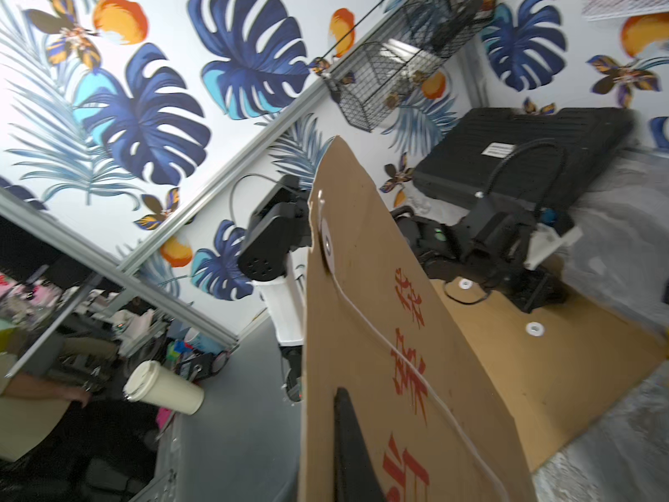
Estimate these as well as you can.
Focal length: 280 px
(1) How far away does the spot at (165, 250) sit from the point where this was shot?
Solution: 72.6 centimetres
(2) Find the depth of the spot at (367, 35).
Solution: 65.1 centimetres
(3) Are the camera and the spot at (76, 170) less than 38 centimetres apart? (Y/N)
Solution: N
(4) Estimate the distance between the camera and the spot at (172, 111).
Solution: 59.7 centimetres
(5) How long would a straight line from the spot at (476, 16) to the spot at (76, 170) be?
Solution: 92.3 centimetres
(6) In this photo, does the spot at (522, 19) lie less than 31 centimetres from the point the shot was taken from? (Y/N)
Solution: N
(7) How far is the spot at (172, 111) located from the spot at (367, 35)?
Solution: 47.0 centimetres
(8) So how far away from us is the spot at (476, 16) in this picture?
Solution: 62.1 centimetres
